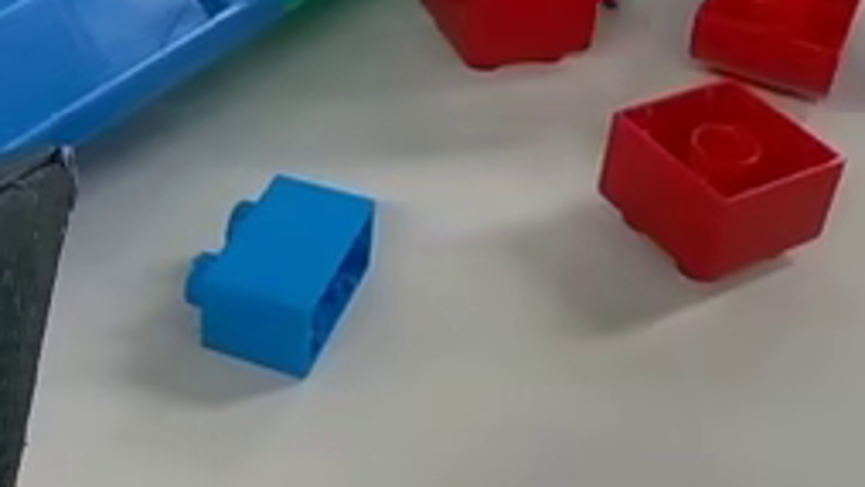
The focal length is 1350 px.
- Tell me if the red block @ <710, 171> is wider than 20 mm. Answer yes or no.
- yes
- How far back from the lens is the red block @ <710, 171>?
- 247 mm
